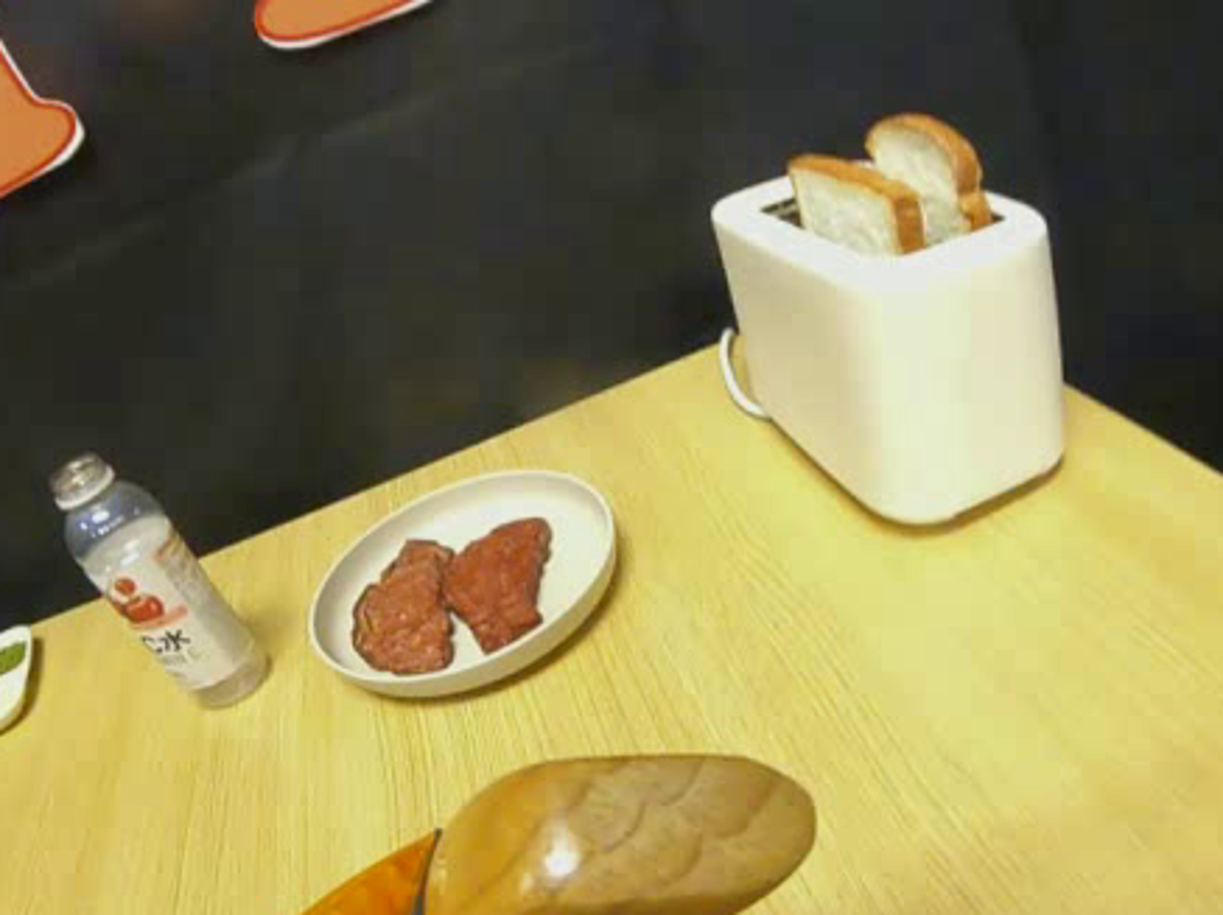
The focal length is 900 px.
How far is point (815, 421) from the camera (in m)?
0.503
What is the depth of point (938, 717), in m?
0.344
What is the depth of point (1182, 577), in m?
0.335
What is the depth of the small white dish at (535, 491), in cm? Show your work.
True size ≈ 21.0 cm
Edge pixels: (323, 658), (611, 514)
Size in pixels = sqrt((611 - 323)^2 + (658 - 514)^2) = 322 px
Depth = focal length * true size / size in pixels = 900 * 21.0 / 322 = 58.7 cm
